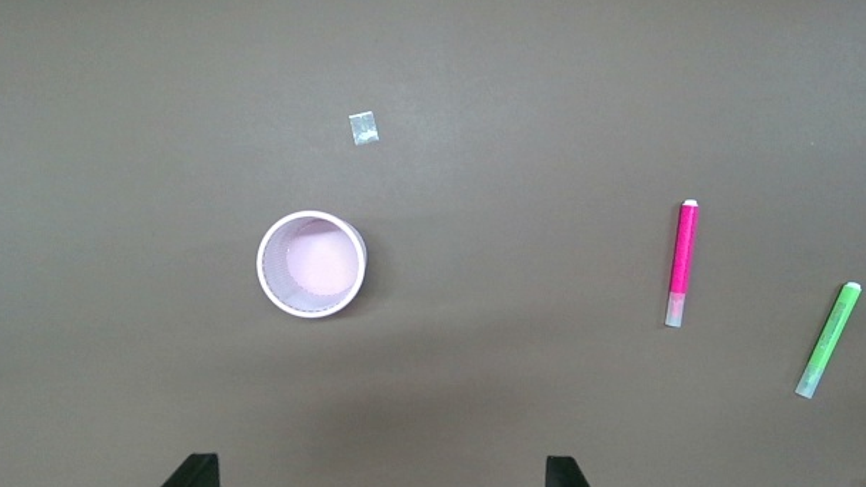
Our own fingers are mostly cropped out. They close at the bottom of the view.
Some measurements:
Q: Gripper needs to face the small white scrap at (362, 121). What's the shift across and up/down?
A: 4.6 cm left / 16.5 cm up
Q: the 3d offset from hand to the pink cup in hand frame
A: 9.8 cm left / 2.8 cm up / 39.0 cm forward
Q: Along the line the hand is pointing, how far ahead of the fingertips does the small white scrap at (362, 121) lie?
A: Roughly 39.8 cm
